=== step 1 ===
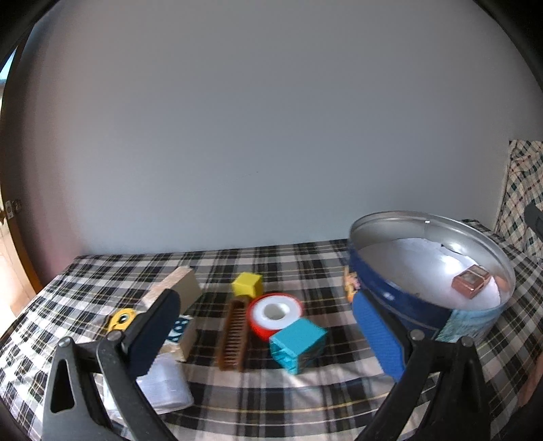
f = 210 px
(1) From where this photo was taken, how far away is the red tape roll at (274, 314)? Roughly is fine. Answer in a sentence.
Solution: The distance between the lens and the red tape roll at (274, 314) is 21cm.
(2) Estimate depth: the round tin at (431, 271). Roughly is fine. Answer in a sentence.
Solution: The camera sees the round tin at (431, 271) at a depth of 24cm.
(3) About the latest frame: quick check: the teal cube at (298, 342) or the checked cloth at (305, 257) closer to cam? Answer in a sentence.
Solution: Between the teal cube at (298, 342) and the checked cloth at (305, 257), the lens is nearest to the teal cube.
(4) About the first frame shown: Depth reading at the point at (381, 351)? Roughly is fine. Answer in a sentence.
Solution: The camera is separated from the point at (381, 351) by 7cm.
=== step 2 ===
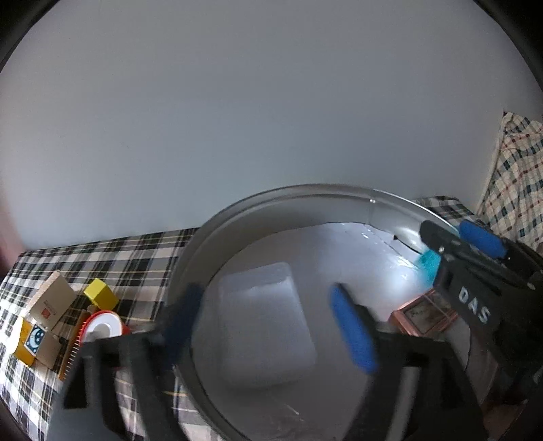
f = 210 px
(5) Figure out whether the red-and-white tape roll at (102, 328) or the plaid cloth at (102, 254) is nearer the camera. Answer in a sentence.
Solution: Between the plaid cloth at (102, 254) and the red-and-white tape roll at (102, 328), the one more in the foreground is the red-and-white tape roll.
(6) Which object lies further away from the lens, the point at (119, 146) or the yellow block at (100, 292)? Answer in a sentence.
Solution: Comparing the yellow block at (100, 292) and the point at (119, 146), the more distant object is the point at (119, 146).
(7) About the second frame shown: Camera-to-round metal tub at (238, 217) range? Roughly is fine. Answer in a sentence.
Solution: In camera coordinates, the round metal tub at (238, 217) has a depth of 21cm.
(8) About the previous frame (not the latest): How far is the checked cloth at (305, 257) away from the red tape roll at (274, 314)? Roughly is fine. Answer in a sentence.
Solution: The vector from the checked cloth at (305, 257) to the red tape roll at (274, 314) has a length of 15cm.
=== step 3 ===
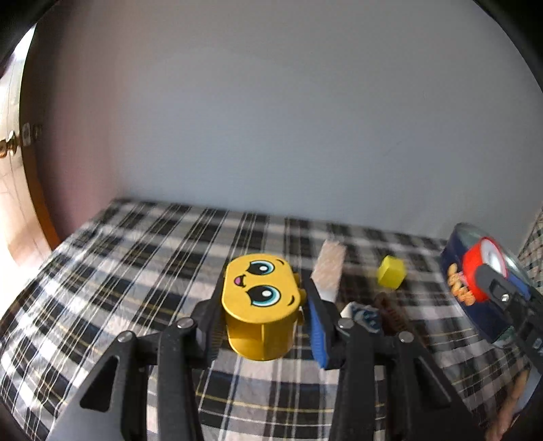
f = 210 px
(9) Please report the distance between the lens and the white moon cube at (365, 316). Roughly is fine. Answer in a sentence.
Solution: The depth of the white moon cube at (365, 316) is 15cm.
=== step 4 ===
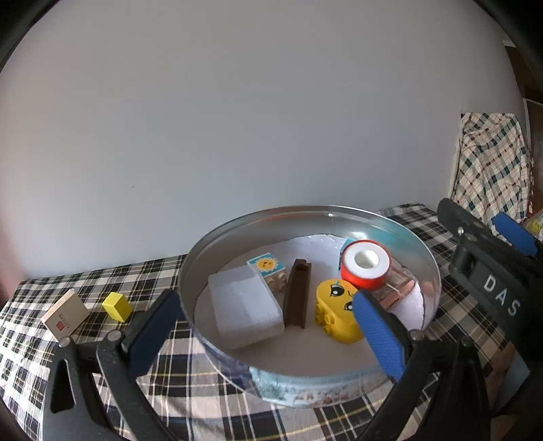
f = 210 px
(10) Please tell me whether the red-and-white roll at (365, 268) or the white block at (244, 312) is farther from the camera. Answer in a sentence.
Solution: For the red-and-white roll at (365, 268) versus the white block at (244, 312), the deeper object is the red-and-white roll.
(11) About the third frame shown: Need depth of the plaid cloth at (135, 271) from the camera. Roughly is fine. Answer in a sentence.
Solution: Seen from the camera, the plaid cloth at (135, 271) lies at a depth of 21cm.
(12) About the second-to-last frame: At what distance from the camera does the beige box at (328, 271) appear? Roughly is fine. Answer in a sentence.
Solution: From the lens, the beige box at (328, 271) is about 18cm away.
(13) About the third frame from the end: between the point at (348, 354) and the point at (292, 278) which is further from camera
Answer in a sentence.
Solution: In terms of distance to the camera, between the point at (348, 354) and the point at (292, 278) the larger belongs to the point at (292, 278).
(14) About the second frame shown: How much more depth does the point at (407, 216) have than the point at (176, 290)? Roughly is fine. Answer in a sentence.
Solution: The point at (407, 216) sits deeper in the scene than the point at (176, 290), by 8cm.
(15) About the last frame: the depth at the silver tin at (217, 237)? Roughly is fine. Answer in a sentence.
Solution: The silver tin at (217, 237) lies at roughly 26cm from the camera.
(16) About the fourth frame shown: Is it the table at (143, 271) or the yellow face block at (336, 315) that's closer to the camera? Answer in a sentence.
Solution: For the table at (143, 271) versus the yellow face block at (336, 315), closer to the camera is the yellow face block.
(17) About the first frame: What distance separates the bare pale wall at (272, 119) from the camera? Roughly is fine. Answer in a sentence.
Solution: The scene depth at the bare pale wall at (272, 119) is 30cm.
